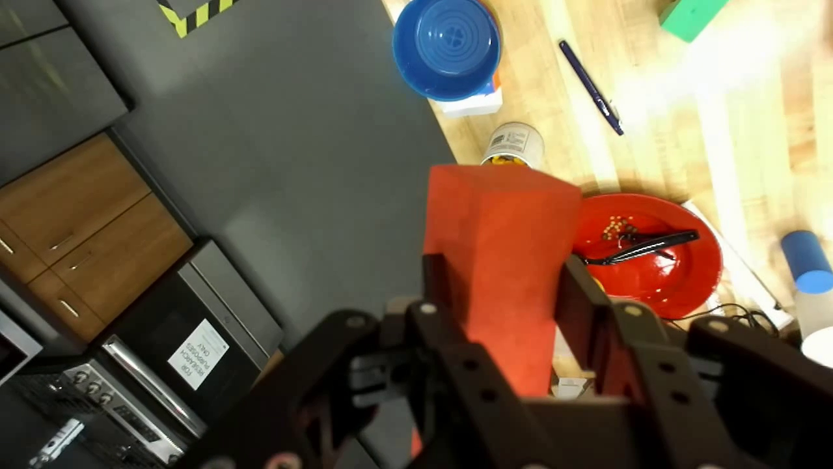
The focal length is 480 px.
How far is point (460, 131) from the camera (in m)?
0.67
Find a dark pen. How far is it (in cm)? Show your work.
Position in the image: (591, 88)
Edges: (559, 42), (623, 133)
Apparent size = sqrt((623 - 559)^2 + (133 - 42)^2) = 111 px
Actual size ≈ 14.1 cm
Distance = focal length * actual size / apparent size = 480 * 14.1 / 111 = 61.0 cm
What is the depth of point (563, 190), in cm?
14.8
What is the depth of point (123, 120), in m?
2.33
